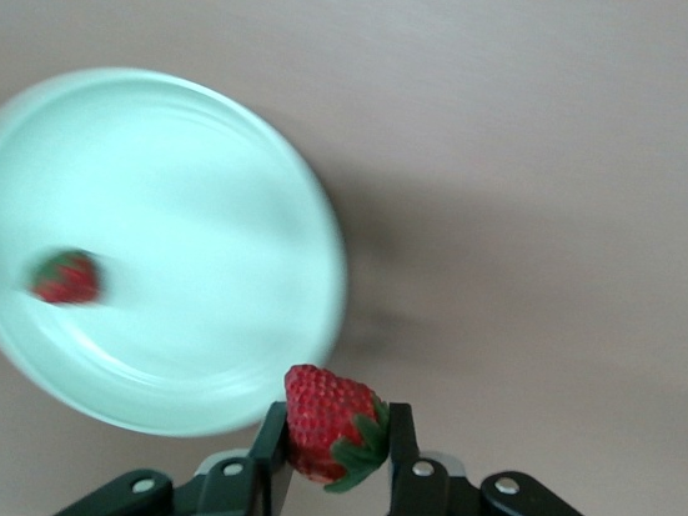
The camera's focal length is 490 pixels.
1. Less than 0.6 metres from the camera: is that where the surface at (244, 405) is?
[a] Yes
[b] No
a
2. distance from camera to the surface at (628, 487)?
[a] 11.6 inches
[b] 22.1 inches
a
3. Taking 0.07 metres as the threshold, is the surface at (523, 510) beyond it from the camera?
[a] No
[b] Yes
b
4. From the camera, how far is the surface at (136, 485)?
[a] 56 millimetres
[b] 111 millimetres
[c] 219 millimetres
b
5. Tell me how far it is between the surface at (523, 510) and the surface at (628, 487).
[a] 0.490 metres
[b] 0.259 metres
b
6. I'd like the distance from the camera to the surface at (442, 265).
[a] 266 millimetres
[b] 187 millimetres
a
